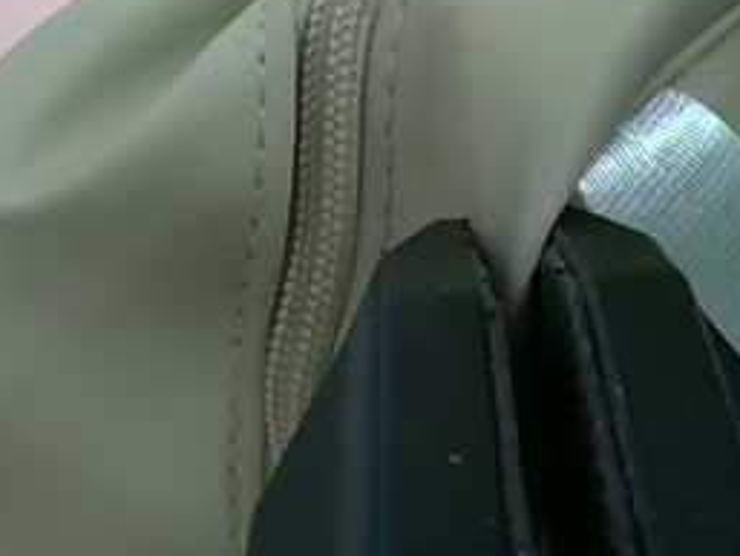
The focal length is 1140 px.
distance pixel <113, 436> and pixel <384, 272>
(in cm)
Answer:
5.0 centimetres
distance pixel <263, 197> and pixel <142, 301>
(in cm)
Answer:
1.8 centimetres
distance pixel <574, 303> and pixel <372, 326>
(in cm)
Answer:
1.4 centimetres
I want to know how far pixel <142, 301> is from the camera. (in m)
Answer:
0.119 metres
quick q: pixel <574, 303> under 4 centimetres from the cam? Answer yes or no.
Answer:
no
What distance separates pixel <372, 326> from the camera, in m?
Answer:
0.077 metres
